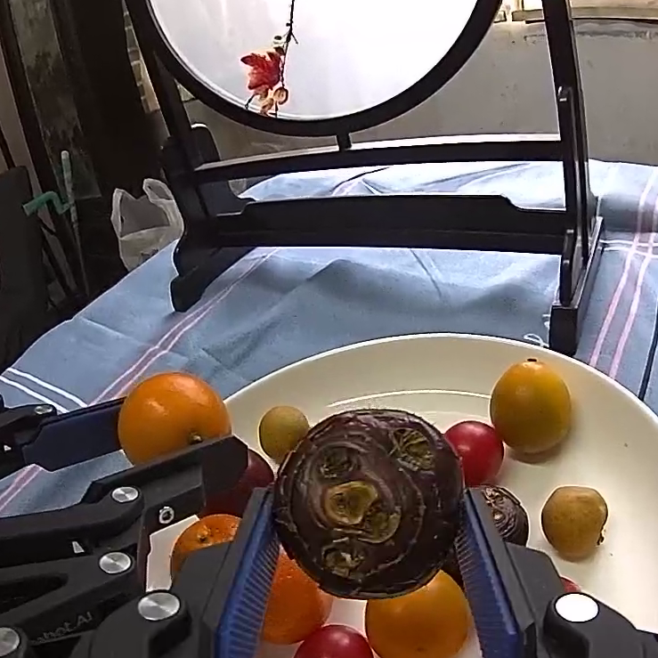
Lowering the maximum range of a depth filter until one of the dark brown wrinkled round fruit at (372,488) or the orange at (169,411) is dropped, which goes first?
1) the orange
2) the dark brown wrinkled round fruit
1
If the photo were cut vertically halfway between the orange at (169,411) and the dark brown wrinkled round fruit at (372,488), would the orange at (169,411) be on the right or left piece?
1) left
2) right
1
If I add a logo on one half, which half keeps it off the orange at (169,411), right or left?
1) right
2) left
1
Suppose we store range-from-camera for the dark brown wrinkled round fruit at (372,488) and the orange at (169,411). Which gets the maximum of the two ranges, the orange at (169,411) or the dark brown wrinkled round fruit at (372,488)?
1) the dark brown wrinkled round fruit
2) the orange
2
